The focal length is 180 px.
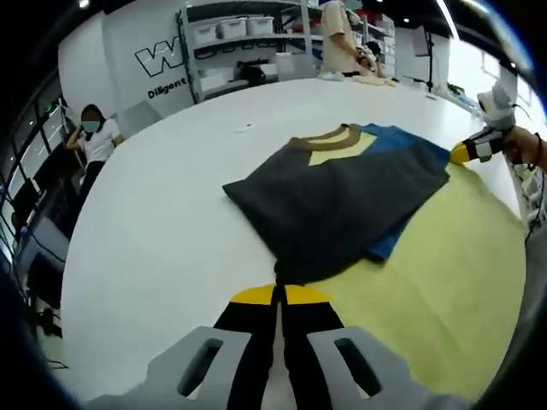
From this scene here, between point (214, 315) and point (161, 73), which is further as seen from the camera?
point (161, 73)

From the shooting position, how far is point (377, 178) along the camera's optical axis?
18.6 cm

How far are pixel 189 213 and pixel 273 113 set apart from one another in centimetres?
33.3

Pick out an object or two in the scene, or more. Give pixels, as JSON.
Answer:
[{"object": "matt yellow template sheet", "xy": [437, 290]}]

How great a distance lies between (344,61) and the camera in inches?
39.38

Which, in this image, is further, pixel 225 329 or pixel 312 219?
pixel 312 219

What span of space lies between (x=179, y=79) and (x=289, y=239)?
2.581 metres

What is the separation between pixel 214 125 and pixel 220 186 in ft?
0.866

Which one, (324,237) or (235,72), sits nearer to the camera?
(324,237)

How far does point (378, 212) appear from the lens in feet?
0.493

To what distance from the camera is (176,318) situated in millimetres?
109

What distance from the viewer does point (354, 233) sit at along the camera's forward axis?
0.140 m

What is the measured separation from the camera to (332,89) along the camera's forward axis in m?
0.623

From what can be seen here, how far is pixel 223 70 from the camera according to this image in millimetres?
1683

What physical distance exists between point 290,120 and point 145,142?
0.471 meters

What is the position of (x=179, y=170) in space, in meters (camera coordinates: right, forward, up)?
(-0.165, 0.267, 0.058)

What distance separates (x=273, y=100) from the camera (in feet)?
1.701

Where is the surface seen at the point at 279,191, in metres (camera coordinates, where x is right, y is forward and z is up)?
(0.001, 0.184, 0.013)
